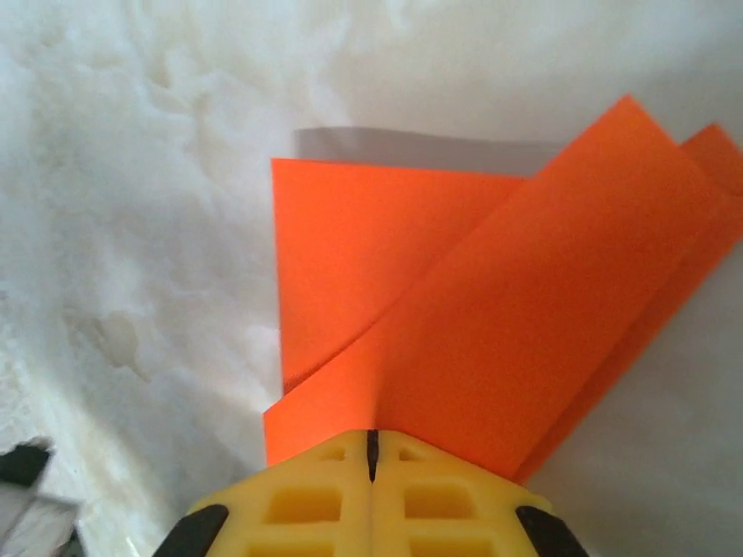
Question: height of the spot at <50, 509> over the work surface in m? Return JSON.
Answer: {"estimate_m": 0.054}

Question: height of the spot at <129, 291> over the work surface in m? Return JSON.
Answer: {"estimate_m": 0.000}

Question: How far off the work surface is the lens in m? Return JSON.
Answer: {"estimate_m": 0.077}

